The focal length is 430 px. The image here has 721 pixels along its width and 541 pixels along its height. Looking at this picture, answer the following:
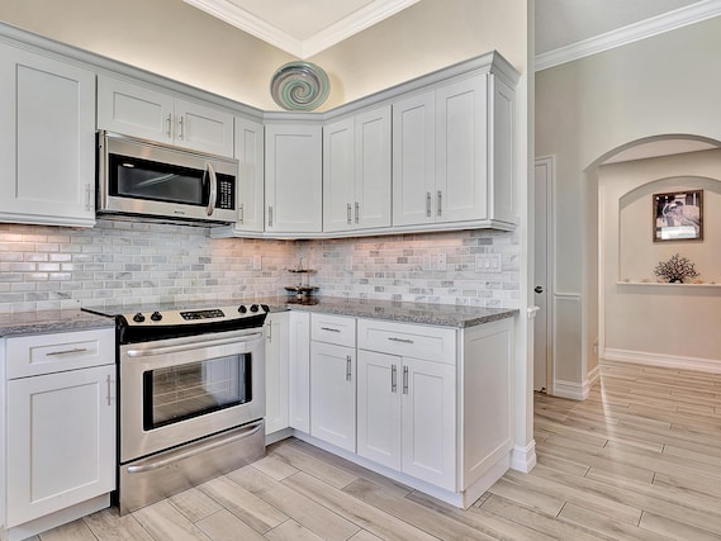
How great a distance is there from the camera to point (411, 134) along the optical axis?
2704 millimetres

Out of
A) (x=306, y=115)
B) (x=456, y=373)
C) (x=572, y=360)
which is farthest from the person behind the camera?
(x=572, y=360)

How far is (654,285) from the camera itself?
520cm

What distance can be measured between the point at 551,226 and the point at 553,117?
3.24 feet

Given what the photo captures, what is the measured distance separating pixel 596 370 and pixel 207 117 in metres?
4.31

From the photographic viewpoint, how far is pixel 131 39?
285cm

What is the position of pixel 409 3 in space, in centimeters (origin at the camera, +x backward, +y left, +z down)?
(-318, -37, -197)

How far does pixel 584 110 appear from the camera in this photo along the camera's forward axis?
12.1 ft

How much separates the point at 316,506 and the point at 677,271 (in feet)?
17.2

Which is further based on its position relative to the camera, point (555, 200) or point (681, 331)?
point (681, 331)

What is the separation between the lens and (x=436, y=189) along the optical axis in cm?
259

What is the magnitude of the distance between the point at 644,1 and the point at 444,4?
4.87 ft

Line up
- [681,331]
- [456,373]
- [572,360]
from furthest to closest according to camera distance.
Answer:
[681,331]
[572,360]
[456,373]

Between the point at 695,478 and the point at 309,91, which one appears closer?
the point at 695,478

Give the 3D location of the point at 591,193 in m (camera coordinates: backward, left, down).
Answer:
(-4.03, -2.18, -0.73)

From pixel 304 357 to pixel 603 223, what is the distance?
4.73m

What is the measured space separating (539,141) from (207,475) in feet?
12.4

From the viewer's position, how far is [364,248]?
341 centimetres

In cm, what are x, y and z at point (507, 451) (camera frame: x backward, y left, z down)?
(-250, -86, 106)

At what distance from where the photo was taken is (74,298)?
2.57 meters

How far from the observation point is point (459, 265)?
2.84 metres

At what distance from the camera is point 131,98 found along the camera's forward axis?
251 cm

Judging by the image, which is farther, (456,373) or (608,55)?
(608,55)
